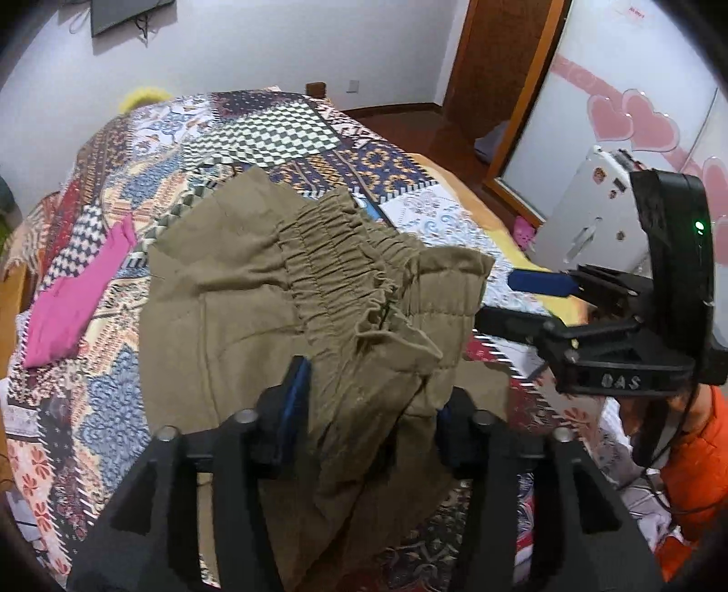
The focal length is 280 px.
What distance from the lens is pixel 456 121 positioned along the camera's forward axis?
6.046 feet

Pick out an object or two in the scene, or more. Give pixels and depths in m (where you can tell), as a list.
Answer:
- patchwork bedspread (282, 132): 0.424 m
- door (496, 68): 1.295 m
- white case (592, 214): 0.648 m
- pink garment (78, 301)

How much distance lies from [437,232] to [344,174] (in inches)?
6.13

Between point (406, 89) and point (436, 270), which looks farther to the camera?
point (406, 89)

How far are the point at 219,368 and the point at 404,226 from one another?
0.256 m

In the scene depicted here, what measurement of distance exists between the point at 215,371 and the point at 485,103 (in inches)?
86.92

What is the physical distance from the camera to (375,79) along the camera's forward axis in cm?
149.6

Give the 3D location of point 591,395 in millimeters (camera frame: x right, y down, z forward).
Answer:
(103, 47, 90)

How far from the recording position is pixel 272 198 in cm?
26.7

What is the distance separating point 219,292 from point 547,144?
1.356 m

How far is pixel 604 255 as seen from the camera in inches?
24.58

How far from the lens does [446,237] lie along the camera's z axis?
313 mm

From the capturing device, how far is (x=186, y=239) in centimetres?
22.9

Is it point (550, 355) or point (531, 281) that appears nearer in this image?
point (550, 355)

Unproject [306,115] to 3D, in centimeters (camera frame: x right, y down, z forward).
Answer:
(-11.4, -34.4, 45.6)

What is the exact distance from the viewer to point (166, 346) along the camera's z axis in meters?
0.152

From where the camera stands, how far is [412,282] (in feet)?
0.474

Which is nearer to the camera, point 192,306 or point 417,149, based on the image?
point 192,306
